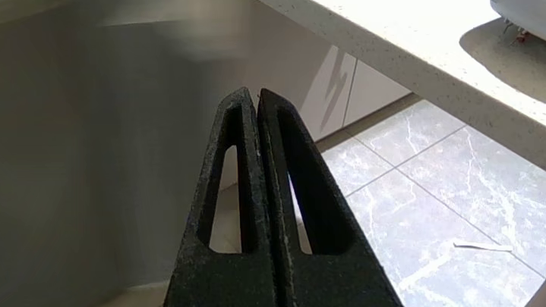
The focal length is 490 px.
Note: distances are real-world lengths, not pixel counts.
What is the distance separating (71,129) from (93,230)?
0.29 metres

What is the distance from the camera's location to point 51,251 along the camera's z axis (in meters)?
0.98

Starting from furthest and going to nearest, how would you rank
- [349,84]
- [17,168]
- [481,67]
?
[349,84] → [17,168] → [481,67]

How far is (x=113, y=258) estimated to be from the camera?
1.15 m

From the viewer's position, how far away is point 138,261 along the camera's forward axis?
1.23 meters

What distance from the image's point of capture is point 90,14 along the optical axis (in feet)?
2.42

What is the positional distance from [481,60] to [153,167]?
2.336 feet

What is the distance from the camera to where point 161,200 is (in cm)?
114.4

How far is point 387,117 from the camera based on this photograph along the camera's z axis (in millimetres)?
1866

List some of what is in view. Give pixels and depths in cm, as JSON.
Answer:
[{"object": "counter", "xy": [410, 20], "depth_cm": 61.1}]

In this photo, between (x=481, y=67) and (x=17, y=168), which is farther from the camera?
(x=17, y=168)

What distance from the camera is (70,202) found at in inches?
36.87

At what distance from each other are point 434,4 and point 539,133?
0.24m

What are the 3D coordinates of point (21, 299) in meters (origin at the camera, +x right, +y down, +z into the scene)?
(-0.537, 0.312, 1.005)

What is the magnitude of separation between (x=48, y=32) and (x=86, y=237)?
1.629 ft

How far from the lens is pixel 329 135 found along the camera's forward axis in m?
1.76

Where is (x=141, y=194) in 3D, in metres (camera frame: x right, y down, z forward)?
(-0.296, 0.091, 1.078)
